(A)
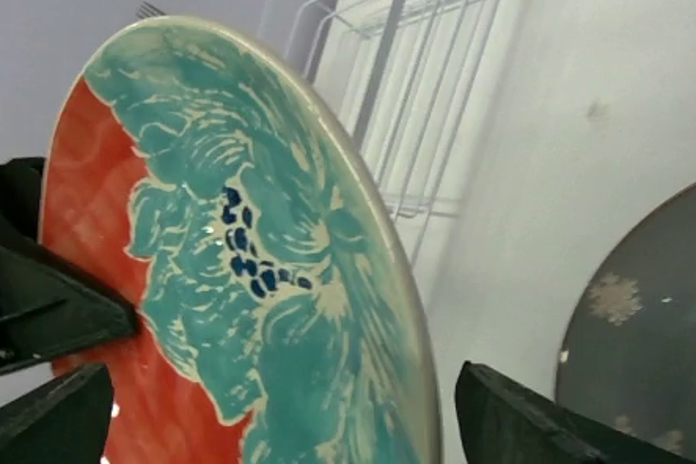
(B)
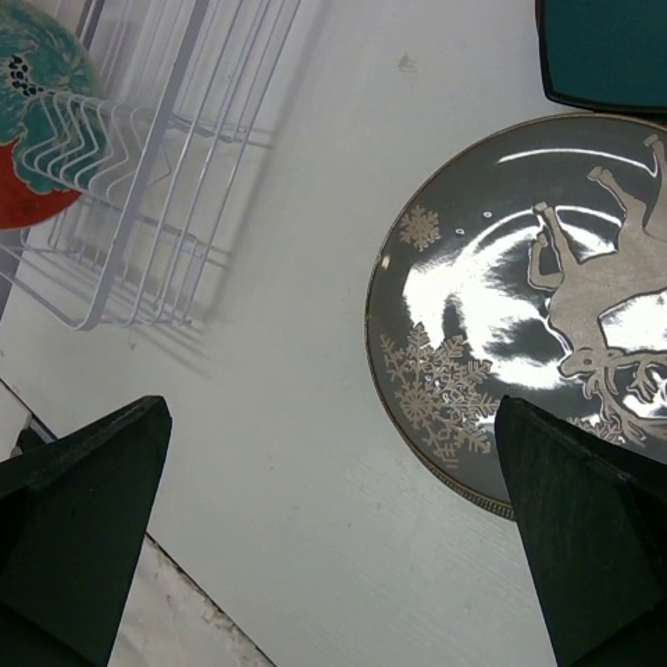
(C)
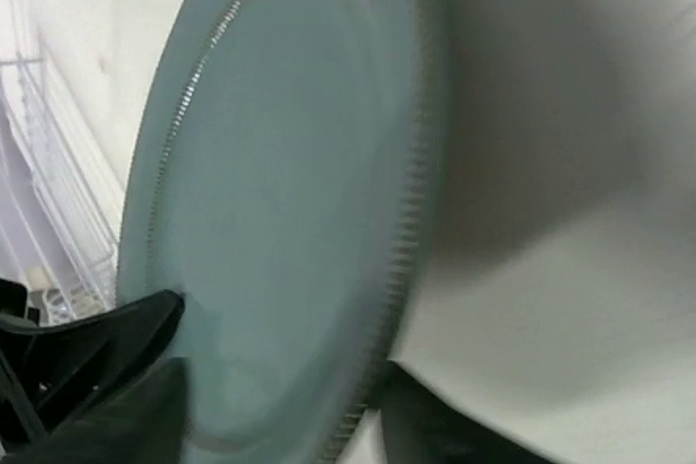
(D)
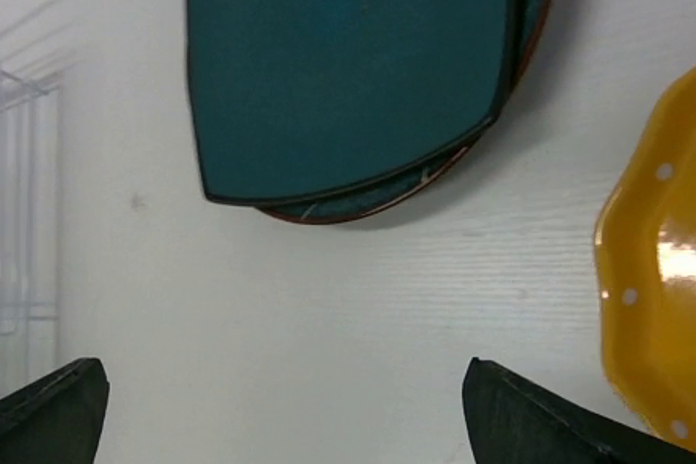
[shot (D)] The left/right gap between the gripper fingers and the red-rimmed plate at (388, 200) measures 47 millimetres right.
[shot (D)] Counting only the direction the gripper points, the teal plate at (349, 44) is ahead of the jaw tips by 192 millimetres.
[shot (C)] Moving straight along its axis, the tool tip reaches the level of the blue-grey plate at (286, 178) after 79 millimetres.
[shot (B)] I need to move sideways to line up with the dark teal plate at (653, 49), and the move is 162 millimetres right.
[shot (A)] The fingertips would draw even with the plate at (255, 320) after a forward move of 36 millimetres.
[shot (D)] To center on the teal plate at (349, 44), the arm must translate right.
